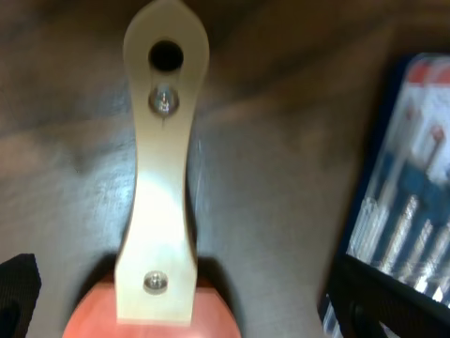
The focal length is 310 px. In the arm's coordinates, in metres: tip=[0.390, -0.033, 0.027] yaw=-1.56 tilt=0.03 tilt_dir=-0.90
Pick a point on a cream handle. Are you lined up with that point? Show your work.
Cream handle: at (156, 266)
Going straight down, the gripper lands at: (179, 233)
Gap right in the image ≈ -0.009 m
Gap up in the image ≈ -0.016 m
Image right, in the arm's axes = (cos(yaw), sin(yaw)) = (cos(-1.56), sin(-1.56)) = (0.011, -1.000)
Image up, in the arm's axes = (-sin(yaw), cos(yaw)) = (1.000, 0.011)
Move = gap right × image right + gap up × image up = -0.009 × (0.011, -1.000) + (-0.016) × (1.000, 0.011) = (-0.016, 0.009) m
New position = tip + move = (0.390, -0.033) + (-0.016, 0.009) = (0.374, -0.024) m
Length of the move = √((-0.016)² + 0.009²) = 0.018 m
Lined up (within 0.02 m)? 0.018 < 0.02, so yes
